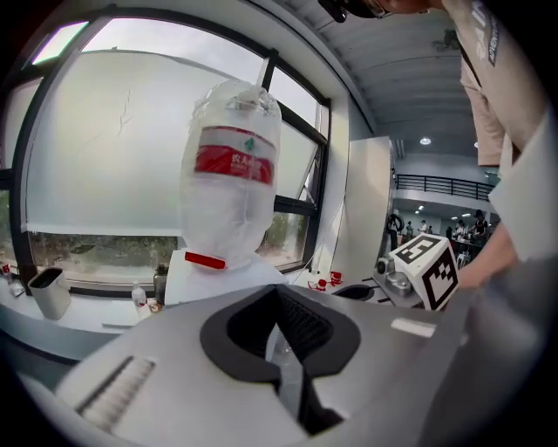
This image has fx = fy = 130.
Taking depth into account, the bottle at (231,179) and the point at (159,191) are 0.73 m apart.
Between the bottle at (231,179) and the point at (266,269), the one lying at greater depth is the point at (266,269).
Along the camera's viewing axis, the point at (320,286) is 0.97 m out.
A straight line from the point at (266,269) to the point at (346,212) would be 1.16 m long.
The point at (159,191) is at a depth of 0.62 m.
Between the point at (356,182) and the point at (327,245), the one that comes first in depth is the point at (356,182).
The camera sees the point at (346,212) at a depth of 1.25 m.
